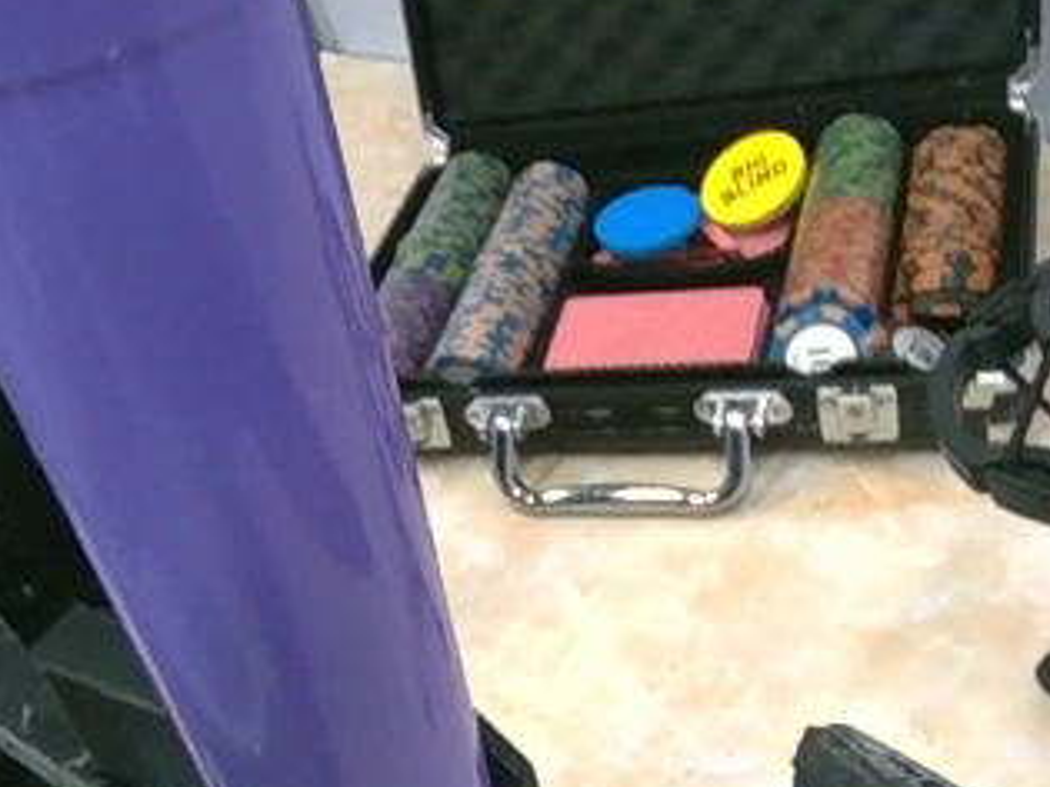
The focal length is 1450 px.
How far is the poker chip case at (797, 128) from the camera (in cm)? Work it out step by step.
Actual size ≈ 29.9 cm
Edges: (428, 128), (1038, 128)
Apparent size = 1038 − 428 = 610 px
Distance from the camera = focal length × actual size ÷ apparent size = 1450 × 29.9 ÷ 610 = 71.1 cm
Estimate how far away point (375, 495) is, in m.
0.129
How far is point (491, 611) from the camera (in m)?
0.554
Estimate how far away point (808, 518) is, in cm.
54.2
